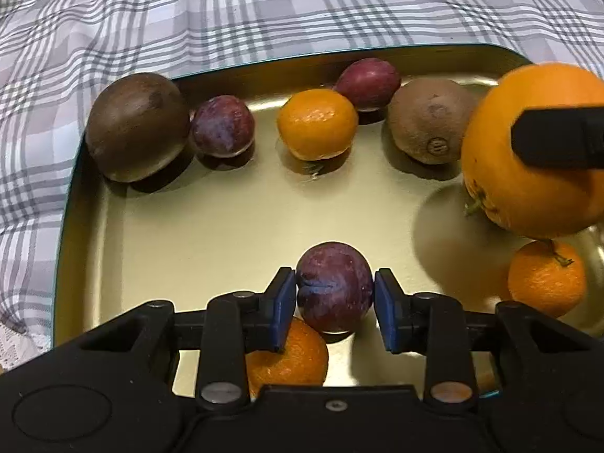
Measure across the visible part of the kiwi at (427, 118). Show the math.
True size ≈ 5.0 cm
Opposite edges: (414, 159), (442, 78)
Apparent size = √((442 − 414)² + (159 − 78)²) = 86 px
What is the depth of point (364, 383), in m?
0.166
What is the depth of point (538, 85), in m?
0.122
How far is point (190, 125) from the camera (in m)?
0.215
